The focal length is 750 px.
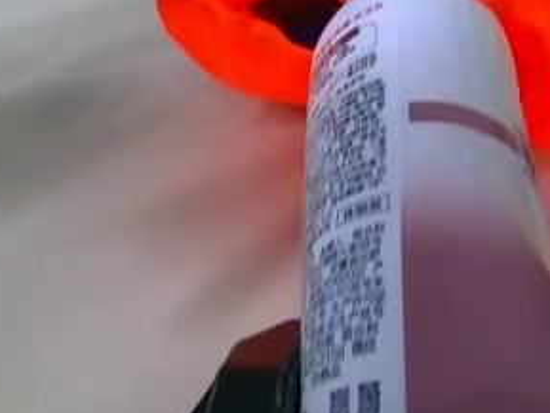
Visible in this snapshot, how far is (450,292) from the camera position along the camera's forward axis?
73mm

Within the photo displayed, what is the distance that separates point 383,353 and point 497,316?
1.2 cm

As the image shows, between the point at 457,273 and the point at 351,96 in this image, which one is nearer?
the point at 457,273

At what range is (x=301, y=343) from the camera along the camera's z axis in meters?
0.08

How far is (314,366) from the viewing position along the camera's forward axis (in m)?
0.07

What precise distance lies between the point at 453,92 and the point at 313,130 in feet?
0.07

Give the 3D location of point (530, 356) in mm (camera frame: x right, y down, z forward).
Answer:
(24, 14, 70)

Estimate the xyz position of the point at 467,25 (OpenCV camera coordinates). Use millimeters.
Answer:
(29, -28, 116)

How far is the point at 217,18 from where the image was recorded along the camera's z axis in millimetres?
191

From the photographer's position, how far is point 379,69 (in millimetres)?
106

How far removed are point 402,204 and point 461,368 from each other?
2.2 cm

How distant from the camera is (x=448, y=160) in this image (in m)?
0.09

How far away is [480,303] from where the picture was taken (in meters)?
0.07

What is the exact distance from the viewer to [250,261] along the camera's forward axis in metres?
0.20

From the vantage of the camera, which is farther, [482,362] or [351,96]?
[351,96]

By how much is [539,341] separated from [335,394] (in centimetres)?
2.1

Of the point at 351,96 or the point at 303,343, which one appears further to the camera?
the point at 351,96

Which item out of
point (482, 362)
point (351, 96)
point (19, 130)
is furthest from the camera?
point (19, 130)

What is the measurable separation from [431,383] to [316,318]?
1.7cm

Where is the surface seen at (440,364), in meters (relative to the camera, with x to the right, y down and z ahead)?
(0.015, 0.015, 0.068)

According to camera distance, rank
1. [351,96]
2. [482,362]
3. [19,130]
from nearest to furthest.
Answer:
1. [482,362]
2. [351,96]
3. [19,130]

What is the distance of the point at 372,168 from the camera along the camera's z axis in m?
0.09

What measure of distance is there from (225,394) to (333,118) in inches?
1.86
